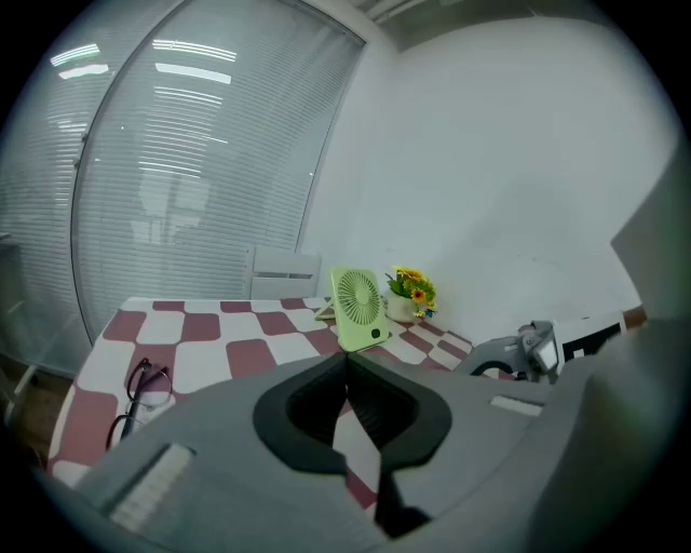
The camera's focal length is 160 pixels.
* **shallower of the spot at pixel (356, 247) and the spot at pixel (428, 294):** the spot at pixel (428, 294)
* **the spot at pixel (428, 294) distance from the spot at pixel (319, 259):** 21.9 inches
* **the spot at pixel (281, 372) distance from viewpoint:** 3.0 inches
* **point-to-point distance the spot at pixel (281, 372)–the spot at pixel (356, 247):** 31.6 inches
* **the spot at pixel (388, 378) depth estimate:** 2.8 inches
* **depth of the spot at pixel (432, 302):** 18.4 inches
